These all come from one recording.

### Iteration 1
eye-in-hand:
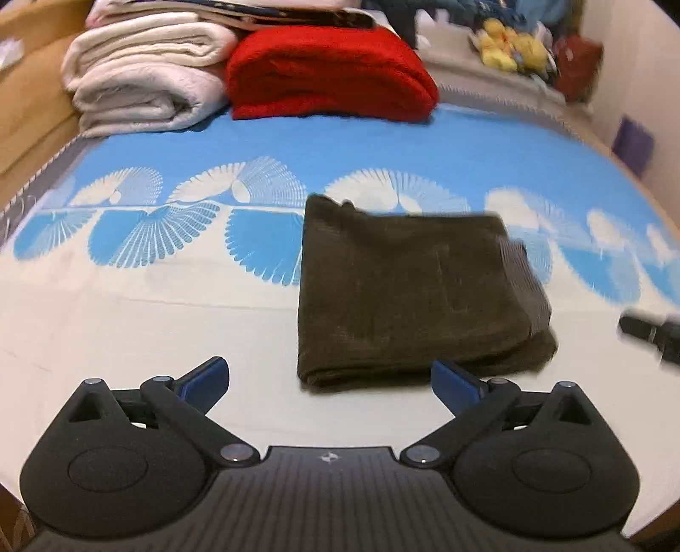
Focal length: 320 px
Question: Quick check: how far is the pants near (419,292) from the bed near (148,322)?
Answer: 0.357 metres

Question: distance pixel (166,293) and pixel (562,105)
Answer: 1.745 metres

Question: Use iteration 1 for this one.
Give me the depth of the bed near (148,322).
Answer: 0.376 metres

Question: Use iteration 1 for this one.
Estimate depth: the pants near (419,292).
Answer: 0.362 metres


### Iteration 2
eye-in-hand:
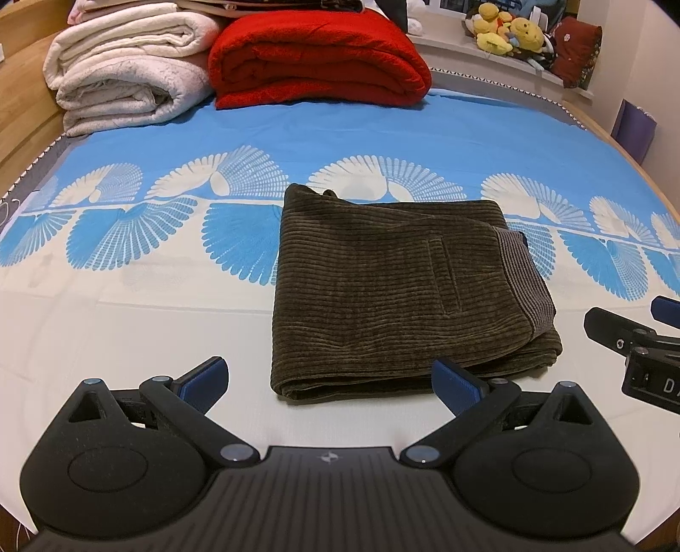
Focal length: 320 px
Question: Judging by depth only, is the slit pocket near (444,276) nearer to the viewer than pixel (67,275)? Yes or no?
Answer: Yes

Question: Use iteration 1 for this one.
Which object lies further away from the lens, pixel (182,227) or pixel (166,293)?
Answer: Pixel (182,227)

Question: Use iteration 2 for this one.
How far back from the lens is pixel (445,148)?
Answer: 0.624 metres

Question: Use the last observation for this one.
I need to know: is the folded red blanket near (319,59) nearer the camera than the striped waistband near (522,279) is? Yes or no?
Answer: No

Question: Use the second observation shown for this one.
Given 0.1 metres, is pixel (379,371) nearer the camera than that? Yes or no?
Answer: No

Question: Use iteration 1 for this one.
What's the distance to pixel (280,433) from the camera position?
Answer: 0.303 metres

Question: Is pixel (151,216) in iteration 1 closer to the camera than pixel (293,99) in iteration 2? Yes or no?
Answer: Yes

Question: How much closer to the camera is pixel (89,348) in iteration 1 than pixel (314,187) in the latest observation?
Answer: 0.176 metres

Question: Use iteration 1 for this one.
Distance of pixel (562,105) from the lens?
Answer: 1.043 metres

